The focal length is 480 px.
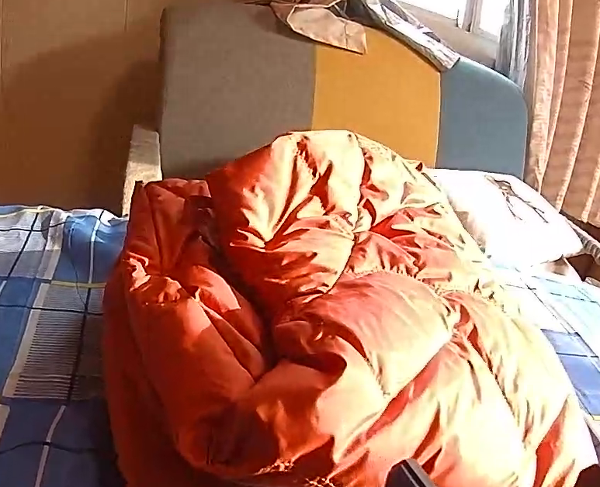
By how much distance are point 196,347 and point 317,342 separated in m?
0.051

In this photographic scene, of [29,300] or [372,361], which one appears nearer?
[372,361]

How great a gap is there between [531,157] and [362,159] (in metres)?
1.377

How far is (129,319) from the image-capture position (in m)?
0.227

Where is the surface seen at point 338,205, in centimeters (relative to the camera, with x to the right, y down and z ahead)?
(2.4, -2.3, 29.6)

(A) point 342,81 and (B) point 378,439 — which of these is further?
(A) point 342,81

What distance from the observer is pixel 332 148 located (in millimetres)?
309

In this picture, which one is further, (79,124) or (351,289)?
(79,124)

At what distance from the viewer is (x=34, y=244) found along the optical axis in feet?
1.433

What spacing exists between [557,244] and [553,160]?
1.994 ft

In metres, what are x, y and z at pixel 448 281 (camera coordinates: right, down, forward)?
(0.085, 0.018, 0.264)

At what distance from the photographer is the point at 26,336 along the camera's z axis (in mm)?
304

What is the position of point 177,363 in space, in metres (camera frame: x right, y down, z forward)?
(-0.050, 0.049, 0.186)

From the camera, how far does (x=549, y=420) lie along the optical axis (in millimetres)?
217

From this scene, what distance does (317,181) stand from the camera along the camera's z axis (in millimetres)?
296

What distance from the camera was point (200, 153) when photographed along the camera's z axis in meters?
1.128

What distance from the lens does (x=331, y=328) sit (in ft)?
0.595

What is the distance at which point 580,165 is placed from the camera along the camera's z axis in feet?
5.132

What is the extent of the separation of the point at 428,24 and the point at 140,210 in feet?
4.907

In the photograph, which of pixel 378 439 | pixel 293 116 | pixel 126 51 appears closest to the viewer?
pixel 378 439

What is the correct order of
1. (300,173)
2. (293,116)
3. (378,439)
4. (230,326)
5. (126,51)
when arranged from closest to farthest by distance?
1. (378,439)
2. (230,326)
3. (300,173)
4. (293,116)
5. (126,51)

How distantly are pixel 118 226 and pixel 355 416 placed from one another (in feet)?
1.376

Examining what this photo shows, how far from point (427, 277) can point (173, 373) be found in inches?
5.90
